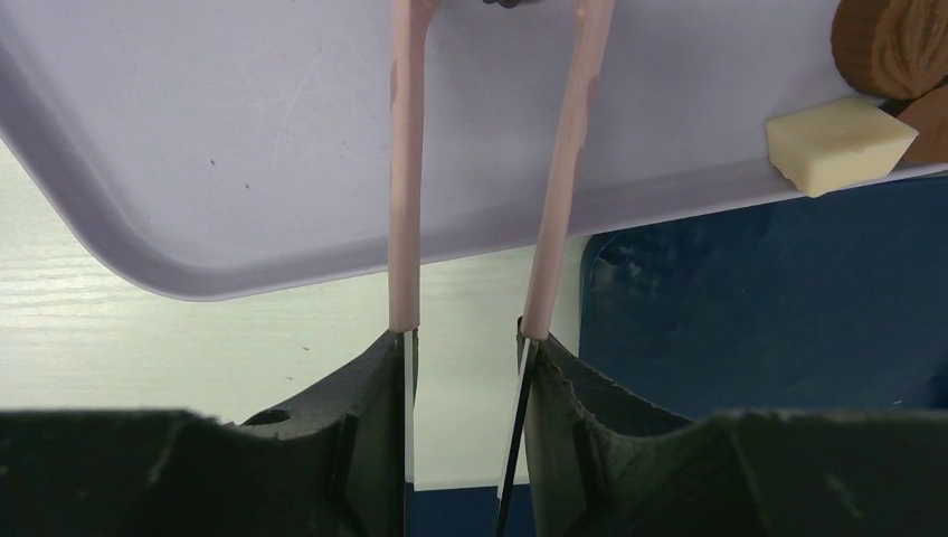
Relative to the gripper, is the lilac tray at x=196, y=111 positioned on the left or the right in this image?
left
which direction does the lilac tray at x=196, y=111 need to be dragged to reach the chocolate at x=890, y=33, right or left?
right
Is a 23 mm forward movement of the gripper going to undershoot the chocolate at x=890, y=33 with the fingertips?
yes
